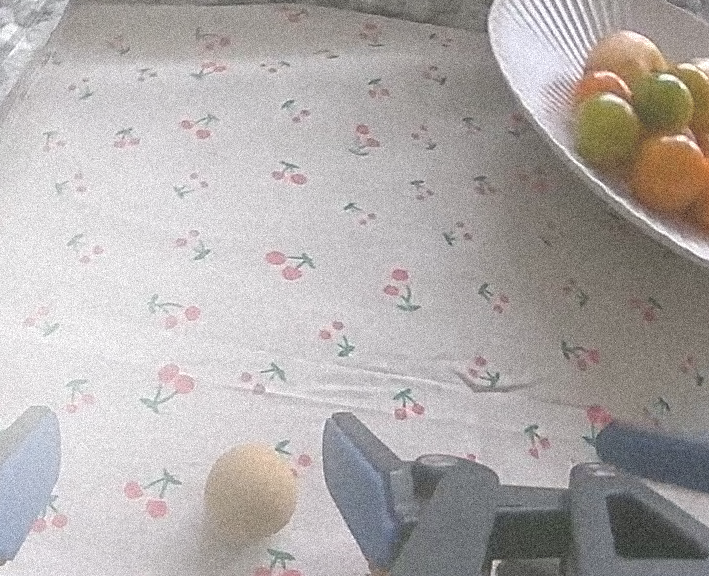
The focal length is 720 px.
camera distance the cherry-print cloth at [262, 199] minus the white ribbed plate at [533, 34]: -0.062 m
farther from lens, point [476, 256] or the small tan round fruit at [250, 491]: point [476, 256]
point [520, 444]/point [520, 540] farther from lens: point [520, 444]
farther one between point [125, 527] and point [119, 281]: point [119, 281]
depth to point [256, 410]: 0.223 m
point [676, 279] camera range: 0.306 m
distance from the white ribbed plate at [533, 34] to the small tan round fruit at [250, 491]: 0.262 m
